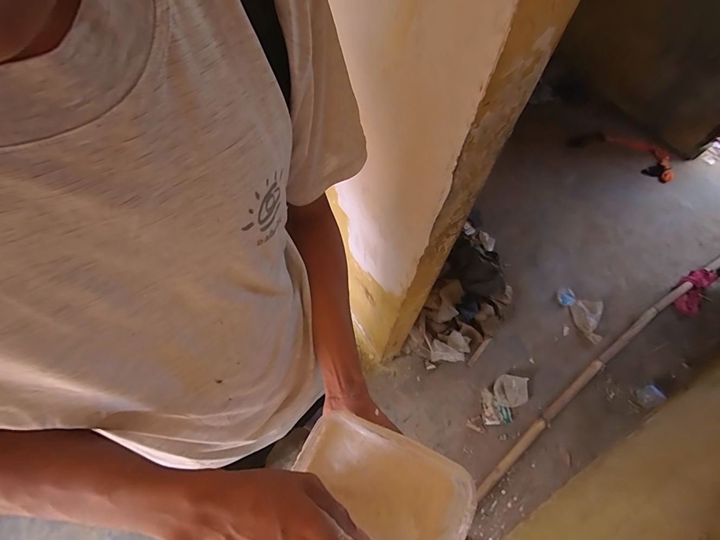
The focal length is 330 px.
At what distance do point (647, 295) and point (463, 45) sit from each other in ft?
5.45

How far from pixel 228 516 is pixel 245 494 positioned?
17 mm

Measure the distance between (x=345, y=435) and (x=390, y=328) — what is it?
2.296ft

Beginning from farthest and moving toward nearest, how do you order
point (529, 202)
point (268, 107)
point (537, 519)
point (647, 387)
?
point (529, 202)
point (647, 387)
point (537, 519)
point (268, 107)

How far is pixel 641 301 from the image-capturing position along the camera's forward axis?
148.2cm

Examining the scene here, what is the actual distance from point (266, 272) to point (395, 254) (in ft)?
1.68

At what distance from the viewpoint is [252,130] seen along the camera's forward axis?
0.23 metres

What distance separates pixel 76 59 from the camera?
0.14m

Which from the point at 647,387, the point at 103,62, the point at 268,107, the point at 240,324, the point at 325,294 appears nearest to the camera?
the point at 103,62

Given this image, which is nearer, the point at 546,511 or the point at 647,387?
the point at 546,511

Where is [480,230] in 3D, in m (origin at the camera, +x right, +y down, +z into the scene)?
(0.611, -0.200, 1.698)

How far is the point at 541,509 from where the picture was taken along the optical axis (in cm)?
110.7

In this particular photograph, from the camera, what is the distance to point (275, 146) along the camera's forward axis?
0.25 m

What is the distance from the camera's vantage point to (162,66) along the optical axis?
0.544ft

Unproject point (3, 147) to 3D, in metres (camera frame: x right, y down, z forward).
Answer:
(-0.146, -0.050, 0.136)

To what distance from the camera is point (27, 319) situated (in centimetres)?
18.5

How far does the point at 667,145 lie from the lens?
1.89 m

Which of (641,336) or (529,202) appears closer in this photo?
(641,336)

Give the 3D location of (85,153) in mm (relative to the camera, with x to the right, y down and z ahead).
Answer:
(-129, -55, 157)

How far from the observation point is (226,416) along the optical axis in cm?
38.0

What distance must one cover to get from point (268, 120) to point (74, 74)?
11.3cm

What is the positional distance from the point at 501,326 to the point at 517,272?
1.076ft

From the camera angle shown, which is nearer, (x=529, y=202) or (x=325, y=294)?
(x=325, y=294)
